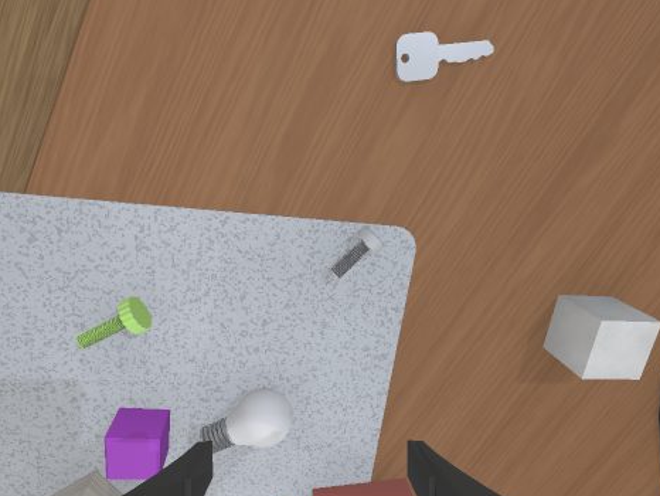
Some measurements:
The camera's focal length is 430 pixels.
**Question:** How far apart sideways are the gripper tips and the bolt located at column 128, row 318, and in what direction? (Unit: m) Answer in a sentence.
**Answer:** It comes to 0.092 m to the left.

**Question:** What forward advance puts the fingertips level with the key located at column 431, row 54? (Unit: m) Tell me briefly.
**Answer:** About 0.066 m along the axis.

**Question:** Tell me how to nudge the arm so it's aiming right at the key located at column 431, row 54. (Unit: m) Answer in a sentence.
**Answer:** Move 0.057 m to the right and 0.163 m up to align with the key located at column 431, row 54.

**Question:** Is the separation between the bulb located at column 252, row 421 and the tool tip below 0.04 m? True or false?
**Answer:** False.

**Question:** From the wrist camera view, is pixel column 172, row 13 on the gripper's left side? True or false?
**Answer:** True.

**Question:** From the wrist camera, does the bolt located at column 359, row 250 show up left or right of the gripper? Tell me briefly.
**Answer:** Looks like right.

